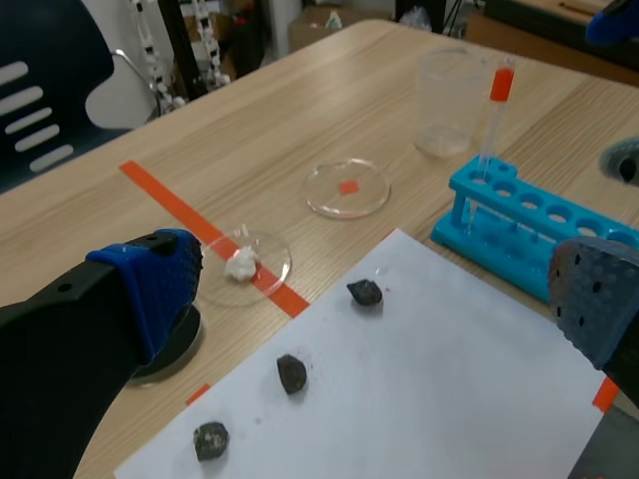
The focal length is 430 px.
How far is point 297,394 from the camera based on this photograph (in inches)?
11.98

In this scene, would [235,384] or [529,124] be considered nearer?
[235,384]

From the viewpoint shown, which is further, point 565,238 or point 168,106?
point 168,106

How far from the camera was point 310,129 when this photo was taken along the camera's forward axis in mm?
545

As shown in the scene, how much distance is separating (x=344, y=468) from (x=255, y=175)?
0.321 m

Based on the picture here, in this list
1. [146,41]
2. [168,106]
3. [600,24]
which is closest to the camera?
[600,24]

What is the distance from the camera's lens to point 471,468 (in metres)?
0.261

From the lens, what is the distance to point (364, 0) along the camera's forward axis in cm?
226.4

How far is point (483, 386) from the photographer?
297 mm

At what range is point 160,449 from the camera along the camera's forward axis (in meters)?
0.284

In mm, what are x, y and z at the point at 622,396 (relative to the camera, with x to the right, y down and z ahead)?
(204, 106, 283)

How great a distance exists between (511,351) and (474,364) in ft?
0.101

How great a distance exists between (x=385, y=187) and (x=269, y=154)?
15.0 cm

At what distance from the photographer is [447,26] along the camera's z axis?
2.256 metres

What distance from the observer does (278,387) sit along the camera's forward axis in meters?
0.309

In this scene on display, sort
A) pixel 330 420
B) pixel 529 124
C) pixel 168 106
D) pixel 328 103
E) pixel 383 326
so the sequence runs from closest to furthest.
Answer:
1. pixel 330 420
2. pixel 383 326
3. pixel 529 124
4. pixel 328 103
5. pixel 168 106

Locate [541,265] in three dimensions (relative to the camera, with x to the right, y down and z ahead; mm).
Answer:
(182, 22, 348)

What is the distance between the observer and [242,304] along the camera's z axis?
0.364m

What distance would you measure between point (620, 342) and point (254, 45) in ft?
7.913

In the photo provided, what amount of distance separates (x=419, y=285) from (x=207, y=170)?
281 millimetres

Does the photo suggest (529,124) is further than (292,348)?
Yes

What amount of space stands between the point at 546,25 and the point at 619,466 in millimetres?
775

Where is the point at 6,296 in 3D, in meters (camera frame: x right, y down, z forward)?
(-0.284, 0.052, 0.389)
